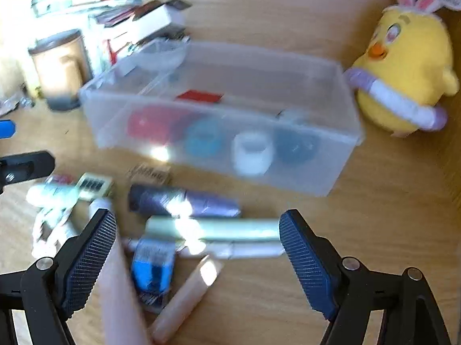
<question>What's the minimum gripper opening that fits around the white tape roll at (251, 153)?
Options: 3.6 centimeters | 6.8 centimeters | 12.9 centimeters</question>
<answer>3.6 centimeters</answer>
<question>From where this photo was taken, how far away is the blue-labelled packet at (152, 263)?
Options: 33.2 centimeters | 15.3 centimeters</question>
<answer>15.3 centimeters</answer>
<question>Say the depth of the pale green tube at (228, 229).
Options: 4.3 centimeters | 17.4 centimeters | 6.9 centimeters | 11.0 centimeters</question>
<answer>17.4 centimeters</answer>
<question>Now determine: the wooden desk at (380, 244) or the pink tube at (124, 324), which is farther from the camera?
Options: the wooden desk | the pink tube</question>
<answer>the wooden desk</answer>
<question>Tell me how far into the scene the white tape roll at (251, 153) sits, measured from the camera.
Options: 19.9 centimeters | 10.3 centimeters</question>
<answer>19.9 centimeters</answer>
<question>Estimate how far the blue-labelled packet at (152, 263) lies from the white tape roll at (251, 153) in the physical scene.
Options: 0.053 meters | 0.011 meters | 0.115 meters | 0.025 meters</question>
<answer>0.115 meters</answer>
